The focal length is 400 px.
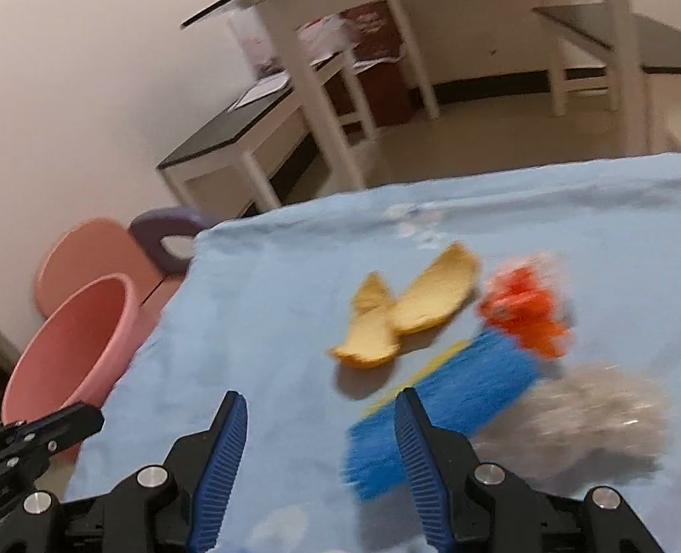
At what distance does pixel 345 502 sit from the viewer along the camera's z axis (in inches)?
7.22

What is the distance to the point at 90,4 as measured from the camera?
786 mm

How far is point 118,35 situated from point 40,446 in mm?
1204

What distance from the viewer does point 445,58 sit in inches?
62.48

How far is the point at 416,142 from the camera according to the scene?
5.106 feet

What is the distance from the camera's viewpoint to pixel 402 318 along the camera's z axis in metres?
0.246

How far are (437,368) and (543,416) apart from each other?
54 millimetres

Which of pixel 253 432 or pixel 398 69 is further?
pixel 398 69

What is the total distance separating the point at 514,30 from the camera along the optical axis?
139.3cm

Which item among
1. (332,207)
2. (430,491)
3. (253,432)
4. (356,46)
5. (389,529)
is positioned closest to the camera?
(430,491)

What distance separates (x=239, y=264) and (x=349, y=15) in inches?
60.41

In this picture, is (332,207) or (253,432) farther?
(332,207)

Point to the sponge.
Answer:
(431, 411)

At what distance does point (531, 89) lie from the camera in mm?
1538

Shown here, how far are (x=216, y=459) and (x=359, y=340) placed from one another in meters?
0.175

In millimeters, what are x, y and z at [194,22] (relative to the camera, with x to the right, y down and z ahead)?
(-229, -414, 525)

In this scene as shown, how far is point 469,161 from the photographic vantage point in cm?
131.9

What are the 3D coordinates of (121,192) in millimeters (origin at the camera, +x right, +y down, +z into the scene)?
(-582, -232, 950)
